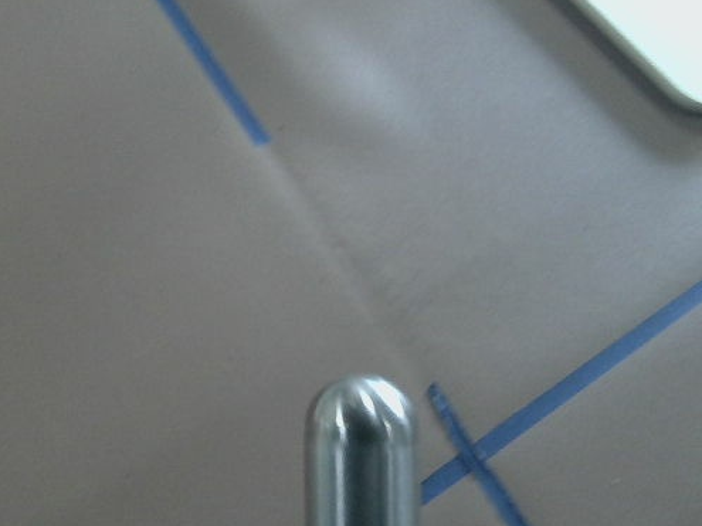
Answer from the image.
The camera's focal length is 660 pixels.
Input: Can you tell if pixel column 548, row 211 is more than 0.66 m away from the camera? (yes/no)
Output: no
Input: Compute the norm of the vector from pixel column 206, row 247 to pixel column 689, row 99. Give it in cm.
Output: It's about 33.8 cm.
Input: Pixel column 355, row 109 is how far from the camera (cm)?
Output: Somewhere near 41.9 cm.
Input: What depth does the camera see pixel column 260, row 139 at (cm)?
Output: That's 39.8 cm.
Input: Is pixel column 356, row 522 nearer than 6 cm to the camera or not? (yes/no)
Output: no
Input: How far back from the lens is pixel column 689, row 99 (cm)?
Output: 45.8 cm from the camera.
